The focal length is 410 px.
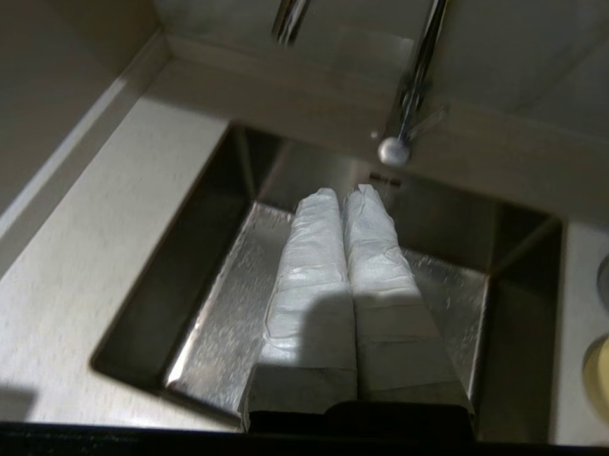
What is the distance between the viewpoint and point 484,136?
597 millimetres

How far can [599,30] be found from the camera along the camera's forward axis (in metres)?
0.469

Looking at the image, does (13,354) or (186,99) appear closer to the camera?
(13,354)

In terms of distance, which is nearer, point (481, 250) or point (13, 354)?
point (13, 354)

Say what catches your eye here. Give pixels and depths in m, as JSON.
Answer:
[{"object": "sink", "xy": [247, 303], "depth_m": 0.716}]

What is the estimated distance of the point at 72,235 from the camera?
1.738 ft

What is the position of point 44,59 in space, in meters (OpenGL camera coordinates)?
(-0.322, 0.209, -0.497)

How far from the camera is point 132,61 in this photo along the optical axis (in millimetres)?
633

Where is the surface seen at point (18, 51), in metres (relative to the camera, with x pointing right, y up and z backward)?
(-0.331, 0.204, -0.465)

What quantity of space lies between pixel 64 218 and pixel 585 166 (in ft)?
2.372

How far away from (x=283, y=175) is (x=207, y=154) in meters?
0.148

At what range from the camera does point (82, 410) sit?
434 mm

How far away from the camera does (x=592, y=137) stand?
0.572 metres

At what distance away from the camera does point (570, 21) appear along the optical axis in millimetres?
470

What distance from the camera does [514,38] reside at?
1.652ft

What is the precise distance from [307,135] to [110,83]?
1.008ft

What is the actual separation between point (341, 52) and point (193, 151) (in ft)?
0.858
